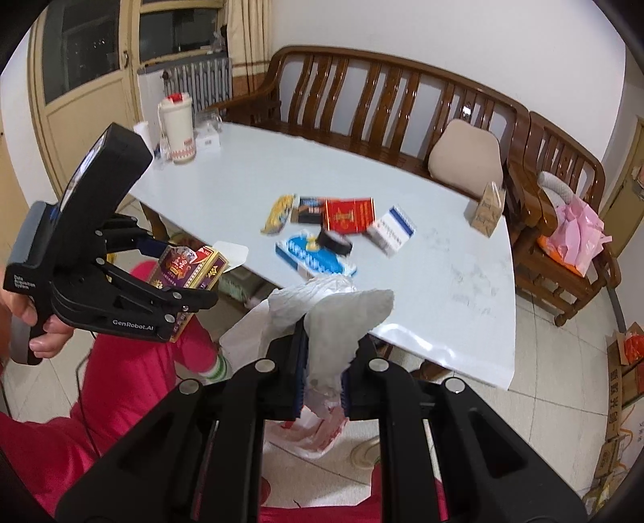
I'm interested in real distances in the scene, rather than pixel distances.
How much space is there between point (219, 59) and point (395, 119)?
1.11 metres

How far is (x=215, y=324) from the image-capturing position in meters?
0.80

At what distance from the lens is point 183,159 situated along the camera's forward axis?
54.7 cm

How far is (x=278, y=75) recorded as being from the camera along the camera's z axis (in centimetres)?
129.7

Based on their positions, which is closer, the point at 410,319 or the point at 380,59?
the point at 410,319

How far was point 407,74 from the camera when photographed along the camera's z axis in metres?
1.08

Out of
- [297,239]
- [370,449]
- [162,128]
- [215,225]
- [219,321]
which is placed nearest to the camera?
[297,239]

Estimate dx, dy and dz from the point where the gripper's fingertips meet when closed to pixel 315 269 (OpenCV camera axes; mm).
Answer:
(-10, -22, 198)

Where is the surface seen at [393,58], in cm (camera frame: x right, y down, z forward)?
(40.6, -115.1, 103.4)

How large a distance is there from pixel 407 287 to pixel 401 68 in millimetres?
1377

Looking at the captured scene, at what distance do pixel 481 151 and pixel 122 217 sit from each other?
1.36 metres

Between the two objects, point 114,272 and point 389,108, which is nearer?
point 114,272

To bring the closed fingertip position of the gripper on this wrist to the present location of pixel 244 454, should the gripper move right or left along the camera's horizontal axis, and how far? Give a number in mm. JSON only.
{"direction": "left", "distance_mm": 19}

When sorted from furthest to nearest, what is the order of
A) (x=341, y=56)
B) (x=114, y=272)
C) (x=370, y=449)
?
(x=341, y=56) > (x=370, y=449) > (x=114, y=272)

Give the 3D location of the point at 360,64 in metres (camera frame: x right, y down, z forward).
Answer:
(0.232, -1.183, 1.162)

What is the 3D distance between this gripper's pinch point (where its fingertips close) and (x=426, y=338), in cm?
22.5

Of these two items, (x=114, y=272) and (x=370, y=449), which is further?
(x=370, y=449)

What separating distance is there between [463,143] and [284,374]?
1.32 m

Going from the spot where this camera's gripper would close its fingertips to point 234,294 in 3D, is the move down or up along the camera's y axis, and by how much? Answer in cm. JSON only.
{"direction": "down", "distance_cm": 6.5}

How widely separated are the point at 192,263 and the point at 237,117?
4.734 feet

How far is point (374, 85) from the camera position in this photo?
3.905ft

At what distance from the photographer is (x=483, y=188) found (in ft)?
3.23

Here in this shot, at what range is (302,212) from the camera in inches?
16.13

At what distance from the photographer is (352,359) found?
8.5 cm

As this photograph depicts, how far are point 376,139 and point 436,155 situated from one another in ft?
1.31

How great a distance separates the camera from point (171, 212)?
1.404 ft

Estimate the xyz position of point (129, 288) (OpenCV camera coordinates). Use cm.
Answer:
(-12.3, 1.9, 12.2)
